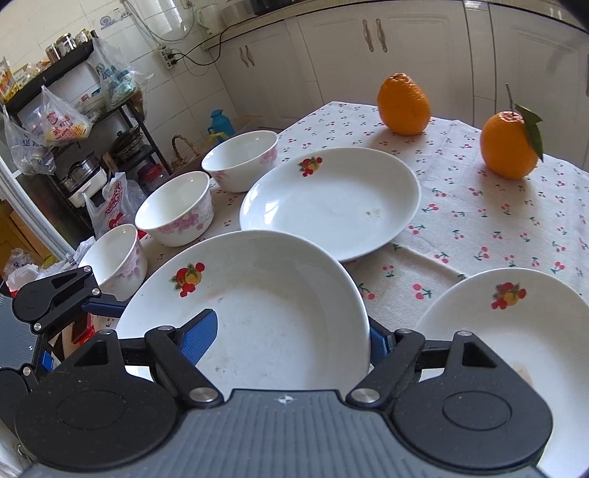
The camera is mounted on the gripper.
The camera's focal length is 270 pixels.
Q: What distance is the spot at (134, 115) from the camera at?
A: Roughly 44.5 in.
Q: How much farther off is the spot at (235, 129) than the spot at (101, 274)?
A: 54.0 in farther.
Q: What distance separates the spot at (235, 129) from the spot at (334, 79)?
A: approx 32.6 in
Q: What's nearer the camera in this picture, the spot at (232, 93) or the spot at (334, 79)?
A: The spot at (334, 79), I think.
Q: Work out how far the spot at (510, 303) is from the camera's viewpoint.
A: 5.9 in or so.
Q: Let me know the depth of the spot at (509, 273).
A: Looks like 5.9 in.
